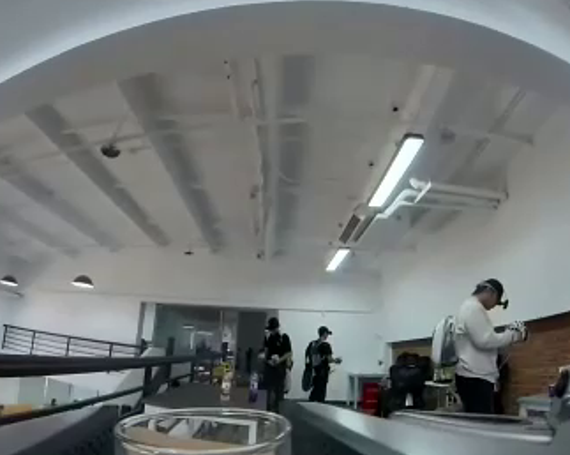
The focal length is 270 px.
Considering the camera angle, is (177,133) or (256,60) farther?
(177,133)

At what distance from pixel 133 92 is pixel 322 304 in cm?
559.5

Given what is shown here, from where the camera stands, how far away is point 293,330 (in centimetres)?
591.9

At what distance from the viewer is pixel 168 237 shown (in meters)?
6.160

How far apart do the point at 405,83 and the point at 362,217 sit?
1.661 meters

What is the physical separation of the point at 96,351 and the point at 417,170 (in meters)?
7.019

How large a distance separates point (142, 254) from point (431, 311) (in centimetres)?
637.7

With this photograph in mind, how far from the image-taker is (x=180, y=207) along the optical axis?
492.8 cm

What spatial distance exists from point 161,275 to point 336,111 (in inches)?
201.39

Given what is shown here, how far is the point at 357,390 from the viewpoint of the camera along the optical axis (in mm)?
5273

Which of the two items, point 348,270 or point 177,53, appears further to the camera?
point 348,270

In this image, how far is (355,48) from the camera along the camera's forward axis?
961 mm

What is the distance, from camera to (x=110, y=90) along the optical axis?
2.436m

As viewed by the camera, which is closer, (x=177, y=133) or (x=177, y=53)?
(x=177, y=53)

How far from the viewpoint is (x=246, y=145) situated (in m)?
3.469

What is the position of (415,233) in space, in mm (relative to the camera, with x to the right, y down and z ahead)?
(2402, 60, 5015)

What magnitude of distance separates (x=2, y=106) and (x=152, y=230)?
5074 millimetres

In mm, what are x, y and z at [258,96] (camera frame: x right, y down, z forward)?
(-204, -1287, 2569)

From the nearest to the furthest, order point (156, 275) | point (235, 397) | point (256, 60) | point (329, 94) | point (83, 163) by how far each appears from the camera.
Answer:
point (235, 397)
point (256, 60)
point (329, 94)
point (83, 163)
point (156, 275)

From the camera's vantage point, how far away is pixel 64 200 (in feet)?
13.444

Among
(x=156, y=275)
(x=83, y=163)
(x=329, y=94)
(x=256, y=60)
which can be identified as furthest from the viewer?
(x=156, y=275)

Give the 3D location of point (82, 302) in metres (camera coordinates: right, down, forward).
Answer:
(-4.878, 1.734, 5.036)

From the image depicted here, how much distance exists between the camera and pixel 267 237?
17.978 feet
